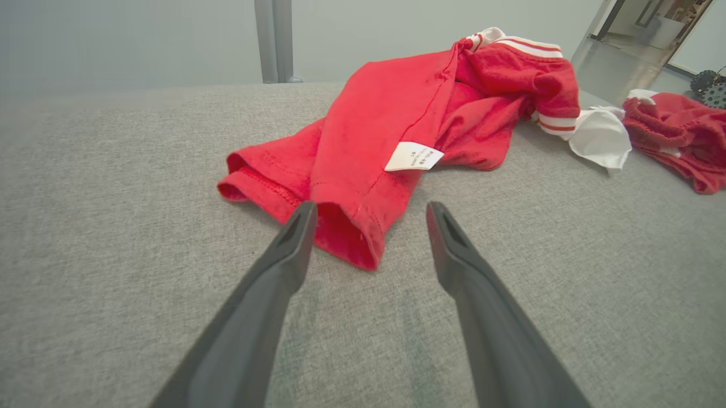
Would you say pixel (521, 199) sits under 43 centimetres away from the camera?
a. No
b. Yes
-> b.
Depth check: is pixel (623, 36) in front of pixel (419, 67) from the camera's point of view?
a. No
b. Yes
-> a.
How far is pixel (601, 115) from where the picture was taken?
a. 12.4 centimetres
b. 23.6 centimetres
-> b.
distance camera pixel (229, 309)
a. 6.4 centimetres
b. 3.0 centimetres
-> a.
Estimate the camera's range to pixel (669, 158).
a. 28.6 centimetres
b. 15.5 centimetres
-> a.
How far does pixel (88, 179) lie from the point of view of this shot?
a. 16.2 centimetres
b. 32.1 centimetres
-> a.
